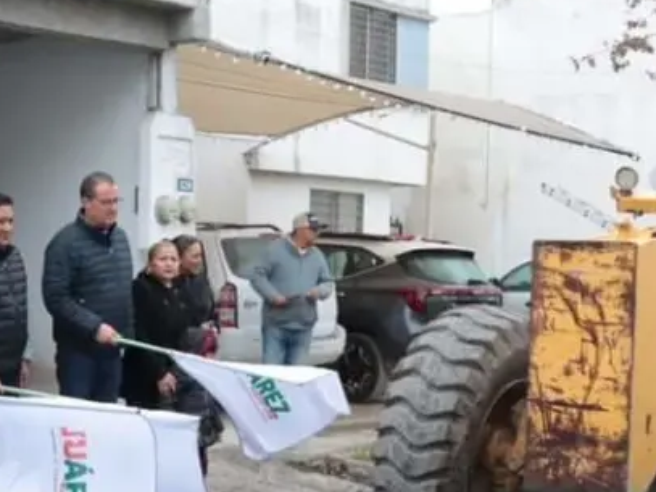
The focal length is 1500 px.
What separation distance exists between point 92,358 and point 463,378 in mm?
2055

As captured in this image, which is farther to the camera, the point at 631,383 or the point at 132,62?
the point at 132,62

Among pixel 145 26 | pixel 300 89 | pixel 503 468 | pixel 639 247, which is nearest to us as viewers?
pixel 639 247

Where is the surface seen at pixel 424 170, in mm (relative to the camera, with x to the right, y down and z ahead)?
(1460, -1147, 23196)

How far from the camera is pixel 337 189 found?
835 inches

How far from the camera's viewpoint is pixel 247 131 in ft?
45.9

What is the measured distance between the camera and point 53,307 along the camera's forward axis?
7131 mm

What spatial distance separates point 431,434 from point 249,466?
3.51 m

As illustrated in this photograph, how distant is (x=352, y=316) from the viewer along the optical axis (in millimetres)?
12902

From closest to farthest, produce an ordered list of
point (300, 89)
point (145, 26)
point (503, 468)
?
point (503, 468) → point (145, 26) → point (300, 89)

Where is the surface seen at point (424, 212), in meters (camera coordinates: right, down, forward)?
(1.55, -0.54, 24.63)

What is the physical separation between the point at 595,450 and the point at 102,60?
6.52 m

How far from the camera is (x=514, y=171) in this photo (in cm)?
2401

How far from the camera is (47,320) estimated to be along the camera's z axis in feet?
37.6

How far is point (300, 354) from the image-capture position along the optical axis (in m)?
11.0

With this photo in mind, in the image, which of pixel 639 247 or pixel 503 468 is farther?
pixel 503 468

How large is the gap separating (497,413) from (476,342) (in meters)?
0.32

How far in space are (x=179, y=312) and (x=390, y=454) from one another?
1.89 meters

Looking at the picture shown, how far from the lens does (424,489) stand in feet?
19.7

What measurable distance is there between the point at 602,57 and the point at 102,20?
50.1ft

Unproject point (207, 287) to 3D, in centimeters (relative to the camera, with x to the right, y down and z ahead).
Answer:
(-63, 22, 786)

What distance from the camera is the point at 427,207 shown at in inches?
971

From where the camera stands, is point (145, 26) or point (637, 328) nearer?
point (637, 328)
